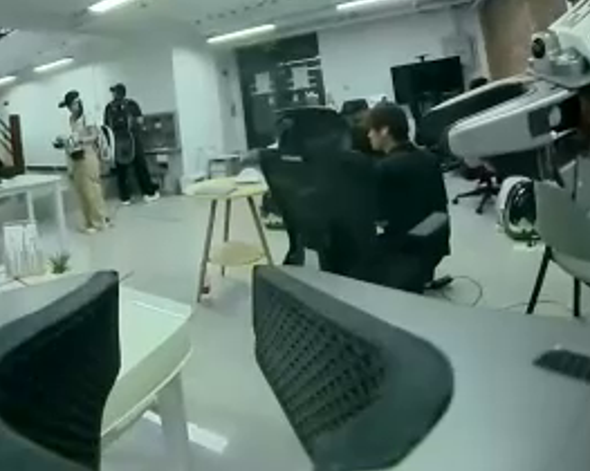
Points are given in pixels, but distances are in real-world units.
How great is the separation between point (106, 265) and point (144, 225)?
1086 millimetres

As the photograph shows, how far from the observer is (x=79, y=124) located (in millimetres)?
2979

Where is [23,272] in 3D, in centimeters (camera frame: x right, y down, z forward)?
(-67.6, 15.2, 73.1)

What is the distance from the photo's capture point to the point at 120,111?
3902mm

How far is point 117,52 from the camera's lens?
4042 mm

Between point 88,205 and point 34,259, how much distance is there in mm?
3028

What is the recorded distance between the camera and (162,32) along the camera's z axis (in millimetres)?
4003

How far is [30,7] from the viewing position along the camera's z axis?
105.86 inches

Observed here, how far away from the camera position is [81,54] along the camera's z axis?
3.966 metres

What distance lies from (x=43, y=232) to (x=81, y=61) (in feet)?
9.365

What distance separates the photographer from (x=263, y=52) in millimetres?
4523

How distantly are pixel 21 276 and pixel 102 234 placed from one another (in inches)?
116.03

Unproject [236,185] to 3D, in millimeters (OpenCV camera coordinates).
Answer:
(-352, -303, 2104)

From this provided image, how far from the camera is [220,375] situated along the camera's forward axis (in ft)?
5.483

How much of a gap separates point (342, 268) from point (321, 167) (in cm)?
38.4

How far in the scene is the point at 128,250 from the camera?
3038mm

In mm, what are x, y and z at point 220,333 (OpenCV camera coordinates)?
(-388, 560, 1972)
